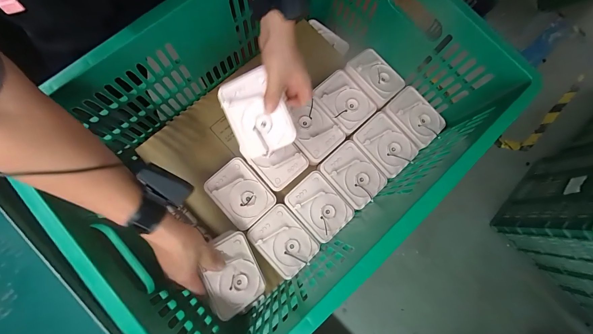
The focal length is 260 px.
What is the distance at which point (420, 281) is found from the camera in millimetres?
1114

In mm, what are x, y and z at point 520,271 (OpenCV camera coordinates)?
(955, 444, 1113)

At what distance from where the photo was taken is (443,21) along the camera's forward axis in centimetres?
45.9

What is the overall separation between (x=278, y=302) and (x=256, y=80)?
1.221 ft

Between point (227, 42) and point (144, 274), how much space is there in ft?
1.435

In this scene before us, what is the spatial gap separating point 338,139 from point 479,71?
0.897 feet

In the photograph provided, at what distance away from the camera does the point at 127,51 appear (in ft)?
1.261

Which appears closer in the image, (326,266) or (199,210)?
(326,266)

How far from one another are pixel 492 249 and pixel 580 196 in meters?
0.360

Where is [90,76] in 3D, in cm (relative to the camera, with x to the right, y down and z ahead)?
(-29.0, -12.7, 36.9)

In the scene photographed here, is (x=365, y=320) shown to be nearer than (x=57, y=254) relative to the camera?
No

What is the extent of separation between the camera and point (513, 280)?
1.106 meters

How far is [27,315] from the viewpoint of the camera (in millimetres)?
368

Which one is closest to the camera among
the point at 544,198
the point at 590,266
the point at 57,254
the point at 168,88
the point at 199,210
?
the point at 57,254

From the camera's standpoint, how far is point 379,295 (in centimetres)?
109.2

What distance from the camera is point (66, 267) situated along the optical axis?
39.0cm

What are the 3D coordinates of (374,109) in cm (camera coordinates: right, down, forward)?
(17.3, -12.7, 57.7)

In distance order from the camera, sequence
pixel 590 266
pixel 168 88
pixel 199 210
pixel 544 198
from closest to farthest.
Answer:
pixel 168 88, pixel 199 210, pixel 590 266, pixel 544 198

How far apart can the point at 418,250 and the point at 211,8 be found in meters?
1.162

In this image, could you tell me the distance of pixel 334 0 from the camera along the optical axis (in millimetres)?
603

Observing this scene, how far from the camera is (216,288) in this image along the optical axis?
1.443 feet

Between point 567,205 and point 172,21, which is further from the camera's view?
point 567,205

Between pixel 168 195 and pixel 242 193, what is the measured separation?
0.179m
